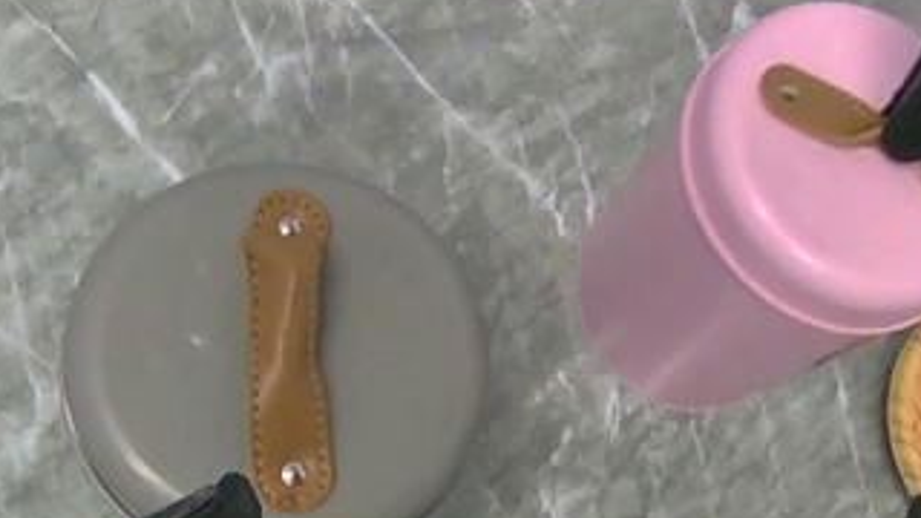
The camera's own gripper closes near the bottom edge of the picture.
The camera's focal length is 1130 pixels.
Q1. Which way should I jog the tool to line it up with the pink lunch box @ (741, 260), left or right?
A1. right

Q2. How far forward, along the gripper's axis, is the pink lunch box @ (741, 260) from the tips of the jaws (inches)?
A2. ~6.6 inches

